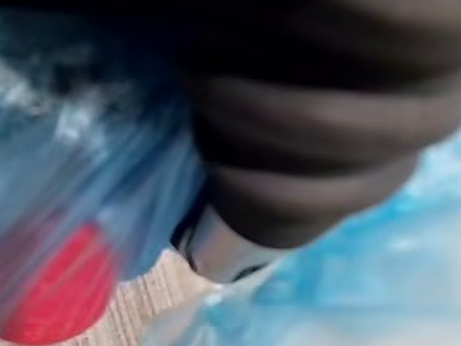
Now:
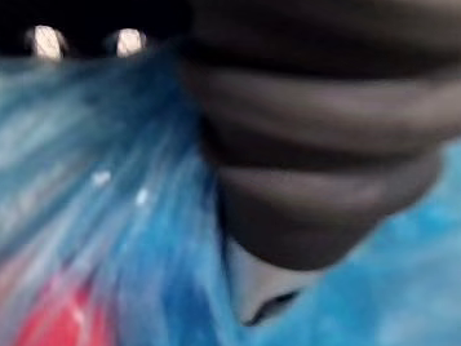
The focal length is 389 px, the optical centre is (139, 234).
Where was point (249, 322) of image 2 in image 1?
on the gripper
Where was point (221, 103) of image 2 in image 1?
on the gripper
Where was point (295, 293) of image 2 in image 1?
on the gripper
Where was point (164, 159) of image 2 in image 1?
moved
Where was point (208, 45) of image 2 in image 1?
on the gripper
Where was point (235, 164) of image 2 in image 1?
on the gripper
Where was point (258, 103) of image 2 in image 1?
on the gripper
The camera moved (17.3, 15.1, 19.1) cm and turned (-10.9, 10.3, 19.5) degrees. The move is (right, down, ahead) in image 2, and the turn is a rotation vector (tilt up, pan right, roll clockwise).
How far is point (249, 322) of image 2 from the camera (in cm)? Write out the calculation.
Same point in image 1: it moves with the camera, so can't triangulate
Estimated depth ≈ 8.4 cm
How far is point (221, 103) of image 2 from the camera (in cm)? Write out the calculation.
Same point in image 1: it moves with the camera, so can't triangulate
Estimated depth ≈ 5.6 cm
